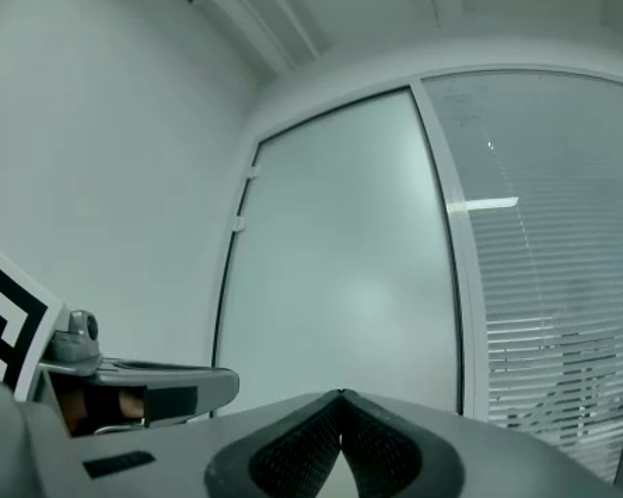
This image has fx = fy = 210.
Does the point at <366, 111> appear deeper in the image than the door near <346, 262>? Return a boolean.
True
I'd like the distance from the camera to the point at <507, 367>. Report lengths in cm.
Approximately 30.0 centimetres.
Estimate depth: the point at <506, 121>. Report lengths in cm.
Approximately 52.6 centimetres.
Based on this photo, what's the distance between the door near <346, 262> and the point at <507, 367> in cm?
Approximately 51.9 centimetres.
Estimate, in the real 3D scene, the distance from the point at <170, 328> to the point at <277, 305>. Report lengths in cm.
Approximately 61.1 centimetres.
